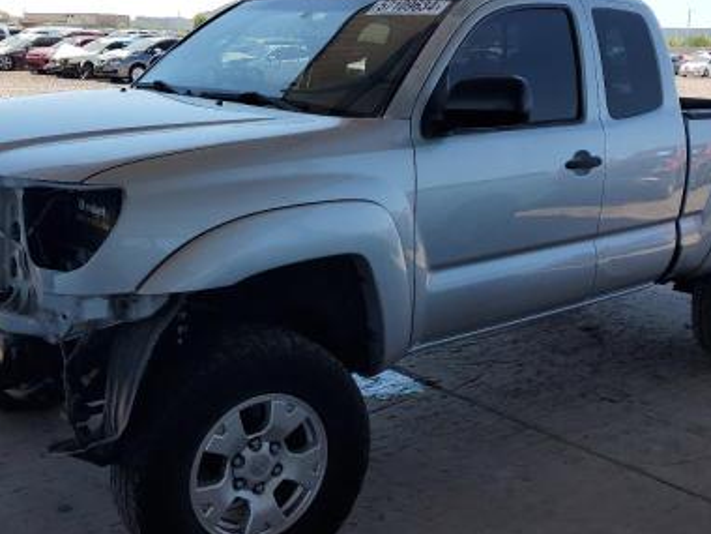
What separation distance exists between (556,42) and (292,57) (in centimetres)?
117

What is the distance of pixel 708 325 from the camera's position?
511cm

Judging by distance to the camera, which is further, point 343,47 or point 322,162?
point 343,47

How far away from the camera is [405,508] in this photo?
11.8 feet

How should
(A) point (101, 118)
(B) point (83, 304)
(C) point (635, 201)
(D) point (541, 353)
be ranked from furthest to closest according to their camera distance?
(D) point (541, 353)
(C) point (635, 201)
(A) point (101, 118)
(B) point (83, 304)

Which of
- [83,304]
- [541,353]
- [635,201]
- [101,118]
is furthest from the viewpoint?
[541,353]

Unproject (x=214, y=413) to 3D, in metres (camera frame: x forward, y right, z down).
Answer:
(2.81, -0.43, 0.45)

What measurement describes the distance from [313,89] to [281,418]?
1.29m

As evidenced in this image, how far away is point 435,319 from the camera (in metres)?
3.54

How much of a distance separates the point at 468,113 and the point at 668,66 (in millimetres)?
1646

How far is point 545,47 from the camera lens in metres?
4.01

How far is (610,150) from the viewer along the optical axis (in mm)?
4120

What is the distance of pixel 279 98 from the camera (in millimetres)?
3565

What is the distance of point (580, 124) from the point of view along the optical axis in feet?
13.1

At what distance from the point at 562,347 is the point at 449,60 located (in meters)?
2.52

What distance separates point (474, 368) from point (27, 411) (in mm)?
2352

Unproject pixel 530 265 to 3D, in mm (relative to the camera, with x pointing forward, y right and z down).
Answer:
(3840, 721, -8)

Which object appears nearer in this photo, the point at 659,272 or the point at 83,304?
the point at 83,304

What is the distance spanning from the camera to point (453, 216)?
3.47 meters

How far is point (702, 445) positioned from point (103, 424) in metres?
2.77

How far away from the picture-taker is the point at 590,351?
548 cm

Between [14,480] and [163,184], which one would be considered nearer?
[163,184]

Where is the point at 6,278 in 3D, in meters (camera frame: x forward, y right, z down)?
(2.91, -1.11, 0.04)
